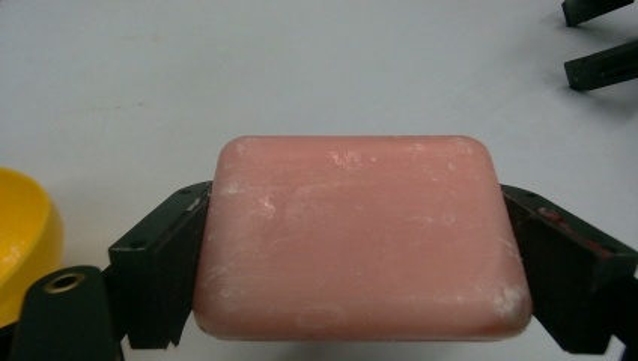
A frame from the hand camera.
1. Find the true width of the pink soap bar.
0.048 m
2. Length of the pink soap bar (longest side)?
0.072 m
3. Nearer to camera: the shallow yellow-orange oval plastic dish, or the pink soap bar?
The pink soap bar
